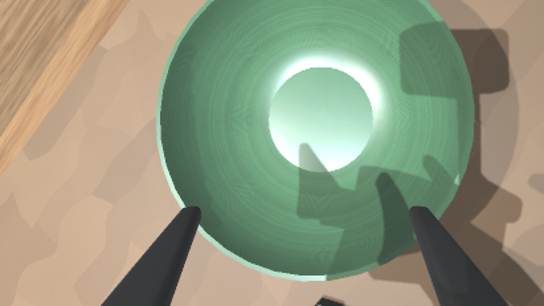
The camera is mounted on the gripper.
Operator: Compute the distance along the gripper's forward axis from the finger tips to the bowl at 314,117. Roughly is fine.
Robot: ~14 centimeters
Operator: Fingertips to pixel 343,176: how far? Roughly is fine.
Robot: ~13 centimeters
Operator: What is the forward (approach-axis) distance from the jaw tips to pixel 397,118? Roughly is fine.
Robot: ~12 centimeters
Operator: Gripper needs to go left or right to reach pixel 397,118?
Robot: right
